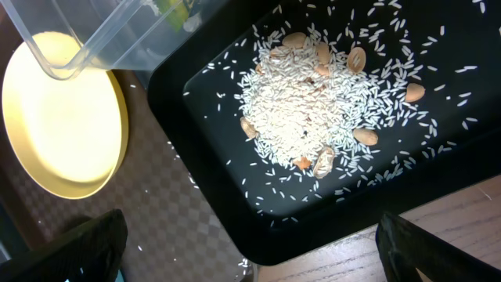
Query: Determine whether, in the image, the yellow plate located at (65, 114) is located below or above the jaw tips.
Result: above
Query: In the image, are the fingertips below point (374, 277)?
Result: no
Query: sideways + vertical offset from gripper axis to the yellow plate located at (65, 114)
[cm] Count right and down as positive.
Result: [-22.1, 2.7]
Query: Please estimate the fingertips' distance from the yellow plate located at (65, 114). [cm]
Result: 30.9
